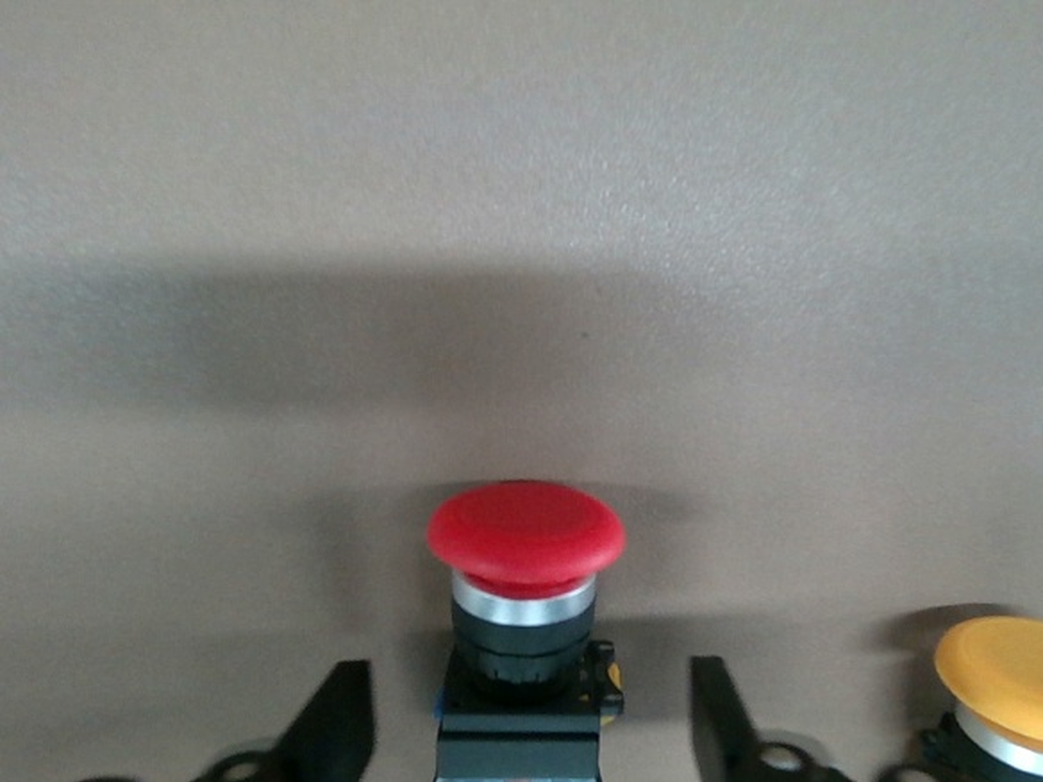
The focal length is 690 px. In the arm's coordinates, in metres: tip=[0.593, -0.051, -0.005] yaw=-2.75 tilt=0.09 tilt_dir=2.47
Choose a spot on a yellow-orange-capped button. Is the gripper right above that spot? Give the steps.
Yellow-orange-capped button: at (1036, 688)
Going straight down, the gripper lands at: (530, 682)
Error right in the image ≈ 0.103 m
Error up in the image ≈ 0.011 m
Image right, in the arm's axes = (cos(yaw), sin(yaw)) = (cos(-2.75), sin(-2.75)) = (-0.924, -0.382)
Image up, in the arm's axes = (-sin(yaw), cos(yaw)) = (0.382, -0.924)
Move = error right × image right + error up × image up = 0.103 × (-0.924, -0.382) + 0.011 × (0.382, -0.924) = (-0.091, -0.050) m
Target = tip + move = (0.593, -0.051) + (-0.091, -0.050) = (0.502, -0.101) m
Distance to move = √((-0.091)² + (-0.050)²) = 0.104 m
Lined up (within 0.02 m)? 0.104 ≥ 0.02, so no
